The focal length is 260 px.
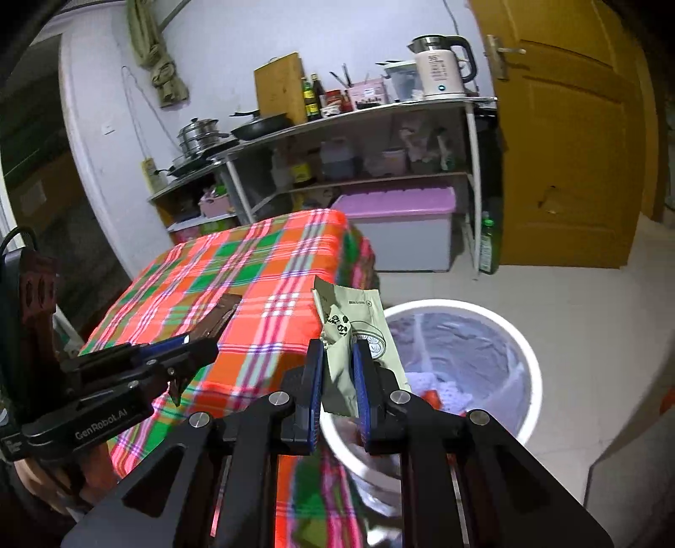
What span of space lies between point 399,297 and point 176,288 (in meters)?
0.833

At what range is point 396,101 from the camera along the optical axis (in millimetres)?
843

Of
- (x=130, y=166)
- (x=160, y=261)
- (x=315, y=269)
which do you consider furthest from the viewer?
(x=130, y=166)

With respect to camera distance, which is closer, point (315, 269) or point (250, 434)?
point (250, 434)

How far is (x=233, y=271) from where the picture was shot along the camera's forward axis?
1.476 feet

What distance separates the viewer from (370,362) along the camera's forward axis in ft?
0.327

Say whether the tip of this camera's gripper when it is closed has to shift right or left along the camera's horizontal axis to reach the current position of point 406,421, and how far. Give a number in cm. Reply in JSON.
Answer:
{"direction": "right", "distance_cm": 2.0}

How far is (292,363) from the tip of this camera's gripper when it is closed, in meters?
0.140

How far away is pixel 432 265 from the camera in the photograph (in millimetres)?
1086

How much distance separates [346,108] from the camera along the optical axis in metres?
1.001

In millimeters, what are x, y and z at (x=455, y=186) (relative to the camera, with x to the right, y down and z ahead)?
(586, -475, 1114)

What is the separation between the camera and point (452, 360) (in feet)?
1.181

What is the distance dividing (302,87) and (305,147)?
0.341m

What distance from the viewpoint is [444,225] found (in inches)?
36.54

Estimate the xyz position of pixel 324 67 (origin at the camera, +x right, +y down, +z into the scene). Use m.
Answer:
(-0.057, -1.100, 0.979)

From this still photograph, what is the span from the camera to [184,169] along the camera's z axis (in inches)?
43.96

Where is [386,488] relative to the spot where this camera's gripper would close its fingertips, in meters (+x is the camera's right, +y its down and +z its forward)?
(0.042, 0.136, 0.036)

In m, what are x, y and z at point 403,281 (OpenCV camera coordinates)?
(0.298, -0.009, 1.117)

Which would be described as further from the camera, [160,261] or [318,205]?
[318,205]

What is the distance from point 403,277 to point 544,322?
650 millimetres

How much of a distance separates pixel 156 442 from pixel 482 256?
115.7 cm

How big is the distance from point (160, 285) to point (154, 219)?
118.4 cm

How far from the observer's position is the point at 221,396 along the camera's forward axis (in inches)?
9.14

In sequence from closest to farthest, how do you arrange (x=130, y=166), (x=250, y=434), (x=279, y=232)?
(x=250, y=434)
(x=279, y=232)
(x=130, y=166)

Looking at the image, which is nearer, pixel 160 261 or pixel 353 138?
pixel 160 261

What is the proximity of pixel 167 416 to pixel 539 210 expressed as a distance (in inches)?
49.30

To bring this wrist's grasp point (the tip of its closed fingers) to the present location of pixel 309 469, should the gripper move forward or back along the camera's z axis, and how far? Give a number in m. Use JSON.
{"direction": "forward", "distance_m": 0.065}
